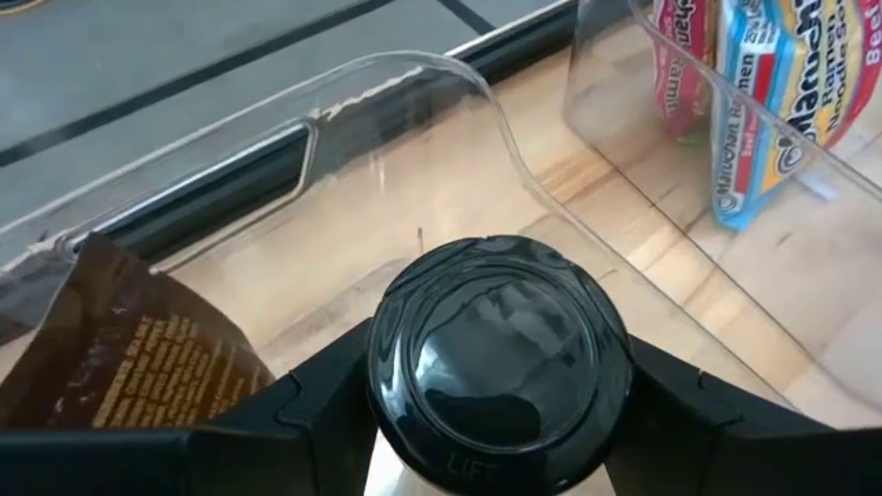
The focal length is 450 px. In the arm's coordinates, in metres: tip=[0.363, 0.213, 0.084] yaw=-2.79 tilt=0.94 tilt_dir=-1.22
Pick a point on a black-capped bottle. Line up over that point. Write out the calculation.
Black-capped bottle: at (499, 350)
Where the gripper would land: (485, 330)
Gap right in the picture ≈ -0.001 m
Gap up in the picture ≈ -0.018 m
Picture right, in the arm's axes = (cos(yaw), sin(yaw)) = (cos(-2.79), sin(-2.79)) = (-0.939, -0.344)
Picture up, in the arm's axes = (-sin(yaw), cos(yaw)) = (0.344, -0.939)
Move = gap right × picture right + gap up × picture up = -0.001 × (-0.939, -0.344) + (-0.018) × (0.344, -0.939) = (-0.005, 0.017) m
Goal = tip + move = (0.363, 0.213) + (-0.005, 0.017) = (0.358, 0.230) m
Length of the move = √((-0.005)² + 0.017²) = 0.018 m
Lined up before the move (within 0.02 m)? 0.018 < 0.02, so yes
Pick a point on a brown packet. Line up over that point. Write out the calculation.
Brown packet: at (117, 350)
Where the gripper would land: (485, 330)
Gap right in the picture ≈ -0.073 m
Gap up in the picture ≈ -0.014 m
Picture right, in the arm's axes = (cos(yaw), sin(yaw)) = (cos(-2.79), sin(-2.79)) = (-0.939, -0.344)
Picture up, in the arm's axes = (-sin(yaw), cos(yaw)) = (0.344, -0.939)
Move = gap right × picture right + gap up × picture up = -0.073 × (-0.939, -0.344) + (-0.014) × (0.344, -0.939) = (0.064, 0.038) m
Goal = tip + move = (0.363, 0.213) + (0.064, 0.038) = (0.427, 0.251) m
Length of the move = √(0.064² + 0.038²) = 0.074 m
Lined up before the move (within 0.02 m)? 0.074 ≥ 0.02, so no
